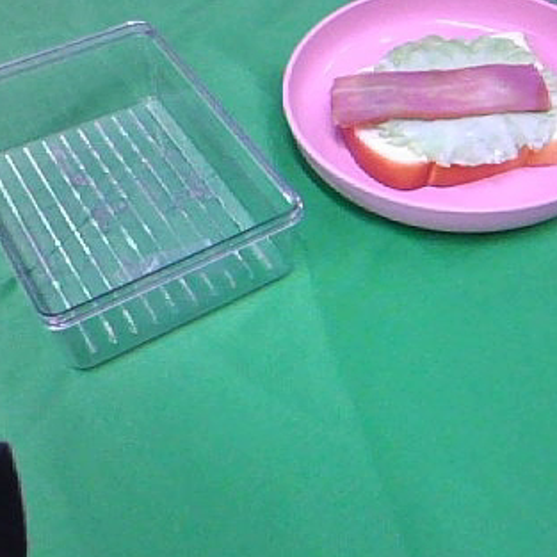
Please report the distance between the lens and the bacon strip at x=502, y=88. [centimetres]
That's 51.1 cm.
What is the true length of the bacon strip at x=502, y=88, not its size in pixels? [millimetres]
I'd put the bacon strip at x=502, y=88 at 125 mm.
